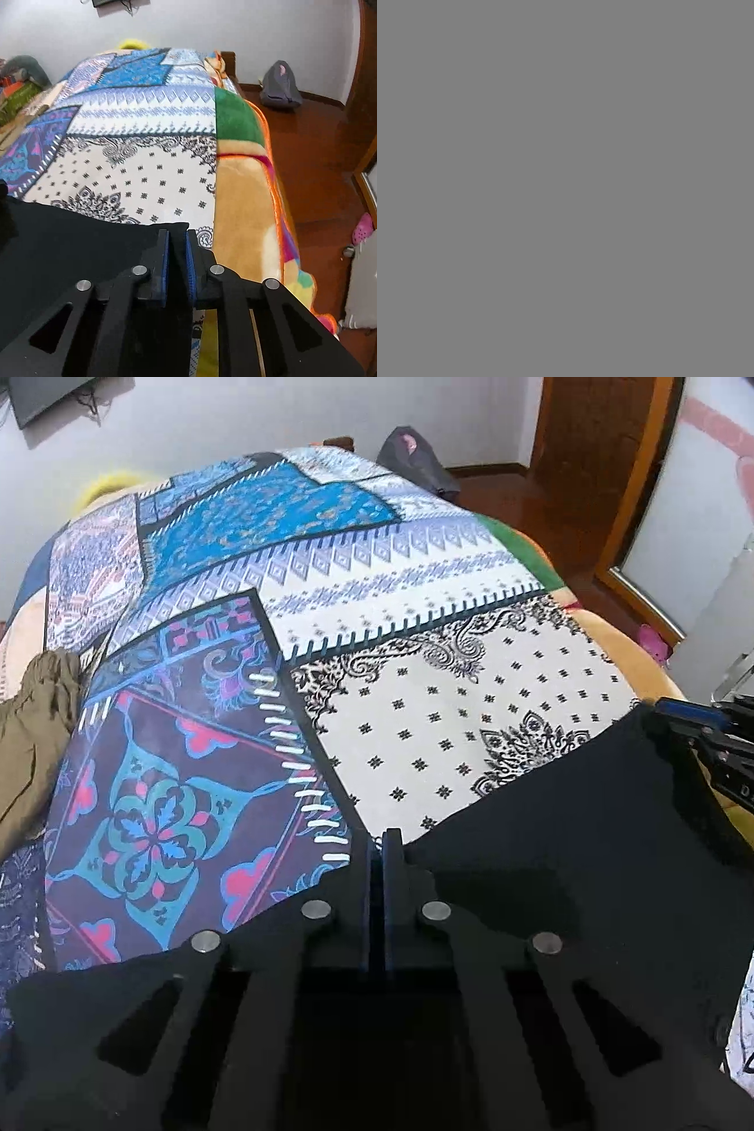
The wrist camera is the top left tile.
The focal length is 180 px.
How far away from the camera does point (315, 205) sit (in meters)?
0.71

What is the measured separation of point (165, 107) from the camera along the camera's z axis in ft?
0.84

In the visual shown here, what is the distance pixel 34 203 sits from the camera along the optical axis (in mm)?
157

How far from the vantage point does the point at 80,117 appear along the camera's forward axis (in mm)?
251

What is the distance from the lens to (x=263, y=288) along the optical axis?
2.53 inches

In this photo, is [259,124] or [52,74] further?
[52,74]

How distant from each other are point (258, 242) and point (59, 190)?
22.7 cm

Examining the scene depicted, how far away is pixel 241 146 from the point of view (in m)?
0.23

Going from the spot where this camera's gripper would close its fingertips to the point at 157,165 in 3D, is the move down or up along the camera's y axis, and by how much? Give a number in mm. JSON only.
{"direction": "up", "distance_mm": 66}

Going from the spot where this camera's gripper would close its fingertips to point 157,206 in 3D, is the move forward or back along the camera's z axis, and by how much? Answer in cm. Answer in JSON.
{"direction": "forward", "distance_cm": 4.8}

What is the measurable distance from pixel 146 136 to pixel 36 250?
7.65 inches

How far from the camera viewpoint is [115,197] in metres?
0.18

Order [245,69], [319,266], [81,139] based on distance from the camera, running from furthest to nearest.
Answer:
[245,69] > [319,266] > [81,139]

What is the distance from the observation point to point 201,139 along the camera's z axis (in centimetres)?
22.5

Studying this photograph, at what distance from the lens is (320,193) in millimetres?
747

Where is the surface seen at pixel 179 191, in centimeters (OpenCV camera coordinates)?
(-0.9, 0.3, 18.4)

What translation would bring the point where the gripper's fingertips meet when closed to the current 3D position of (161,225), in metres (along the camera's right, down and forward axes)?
(-0.015, -0.006, 0.033)

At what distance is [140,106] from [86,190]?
16.1cm

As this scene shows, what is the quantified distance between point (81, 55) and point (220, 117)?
1605 mm

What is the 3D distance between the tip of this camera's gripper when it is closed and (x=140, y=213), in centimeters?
6.0

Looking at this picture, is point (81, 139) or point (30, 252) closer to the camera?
point (30, 252)

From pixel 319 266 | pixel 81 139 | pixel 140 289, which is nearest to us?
pixel 140 289

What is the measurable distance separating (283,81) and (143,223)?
56.00 inches

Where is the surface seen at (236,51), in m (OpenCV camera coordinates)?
(0.408, -1.098, 1.101)

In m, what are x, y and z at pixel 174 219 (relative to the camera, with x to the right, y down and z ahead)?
(-0.013, 0.029, 0.167)

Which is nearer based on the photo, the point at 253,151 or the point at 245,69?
the point at 253,151

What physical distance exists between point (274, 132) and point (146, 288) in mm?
1174
